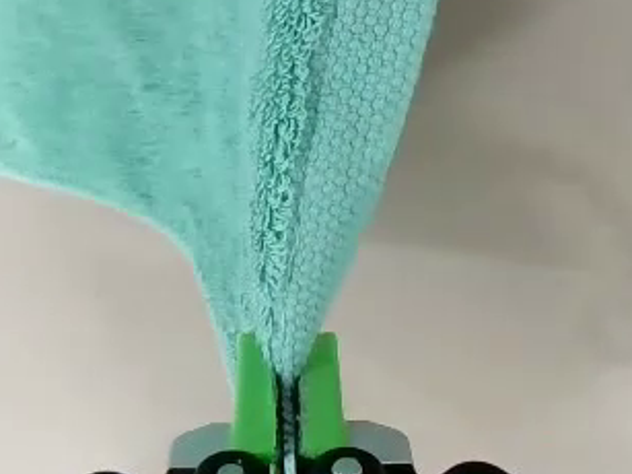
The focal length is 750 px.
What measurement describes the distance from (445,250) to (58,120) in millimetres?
142

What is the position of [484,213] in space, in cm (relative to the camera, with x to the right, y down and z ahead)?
(5.1, -0.7, 22.4)

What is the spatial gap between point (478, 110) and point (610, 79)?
0.04m

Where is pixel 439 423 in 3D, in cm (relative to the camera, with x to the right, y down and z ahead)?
(4.5, 6.7, 26.2)

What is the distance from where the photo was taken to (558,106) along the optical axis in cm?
20.3

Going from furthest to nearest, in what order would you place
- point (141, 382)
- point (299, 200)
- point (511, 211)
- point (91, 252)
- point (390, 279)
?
point (141, 382) → point (91, 252) → point (390, 279) → point (511, 211) → point (299, 200)

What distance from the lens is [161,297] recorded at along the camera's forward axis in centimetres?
27.4

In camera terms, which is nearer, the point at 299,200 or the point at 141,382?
the point at 299,200

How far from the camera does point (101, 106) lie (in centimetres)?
24.6

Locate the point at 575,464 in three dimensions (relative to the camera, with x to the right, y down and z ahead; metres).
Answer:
(0.094, 0.084, 0.253)

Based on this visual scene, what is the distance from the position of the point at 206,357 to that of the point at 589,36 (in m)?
0.18

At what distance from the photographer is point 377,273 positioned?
0.24 m

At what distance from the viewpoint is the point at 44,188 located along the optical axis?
26.9 cm

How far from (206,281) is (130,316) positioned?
0.134 ft

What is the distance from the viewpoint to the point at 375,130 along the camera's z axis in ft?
0.44

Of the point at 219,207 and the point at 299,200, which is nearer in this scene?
the point at 299,200

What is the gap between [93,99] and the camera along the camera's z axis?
0.25 m

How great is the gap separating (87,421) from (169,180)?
0.13 m

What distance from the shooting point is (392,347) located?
0.25 meters

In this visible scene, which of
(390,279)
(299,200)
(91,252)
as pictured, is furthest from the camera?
(91,252)

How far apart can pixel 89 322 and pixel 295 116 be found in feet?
0.63

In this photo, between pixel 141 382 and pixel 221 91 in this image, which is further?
pixel 141 382

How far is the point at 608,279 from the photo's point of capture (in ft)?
0.72
